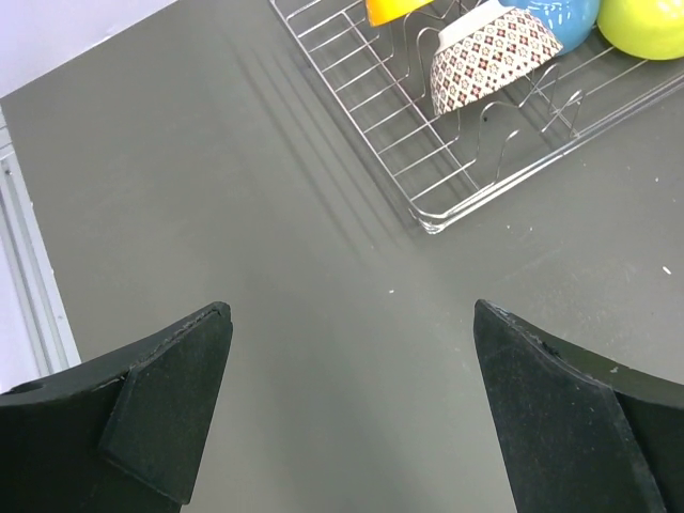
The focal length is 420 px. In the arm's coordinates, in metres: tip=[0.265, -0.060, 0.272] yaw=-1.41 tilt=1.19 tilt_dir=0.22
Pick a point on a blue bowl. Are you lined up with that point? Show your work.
Blue bowl: pixel (569, 18)
Going straight down, the gripper lands at: (393, 361)
Error right in the picture ≈ 0.180 m
Error up in the picture ≈ 0.308 m
Picture right, in the arm's axes = (cos(yaw), sin(yaw)) = (cos(-1.41), sin(-1.41)) = (0.160, -0.987)
Picture up, in the arm's axes = (-sin(yaw), cos(yaw)) = (0.987, 0.160)
Move = error right × picture right + error up × picture up = 0.180 × (0.160, -0.987) + 0.308 × (0.987, 0.160) = (0.333, -0.128) m
Target = tip + move = (0.265, -0.060) + (0.333, -0.128) = (0.598, -0.188) m
Distance to move = √(0.333² + (-0.128)²) = 0.357 m
Lined up (within 0.02 m)? 0.357 ≥ 0.02, so no
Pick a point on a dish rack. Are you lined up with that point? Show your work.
Dish rack: pixel (450, 162)
Going straight down, the gripper lands at: (393, 361)
Error right in the picture ≈ 0.066 m
Error up in the picture ≈ 0.198 m
Picture right, in the arm's axes = (cos(yaw), sin(yaw)) = (cos(-1.41), sin(-1.41)) = (0.160, -0.987)
Picture up, in the arm's axes = (-sin(yaw), cos(yaw)) = (0.987, 0.160)
Move = error right × picture right + error up × picture up = 0.066 × (0.160, -0.987) + 0.198 × (0.987, 0.160) = (0.206, -0.033) m
Target = tip + move = (0.265, -0.060) + (0.206, -0.033) = (0.471, -0.093) m
Distance to move = √(0.206² + (-0.033)²) = 0.209 m
Lined up (within 0.02 m)? 0.209 ≥ 0.02, so no
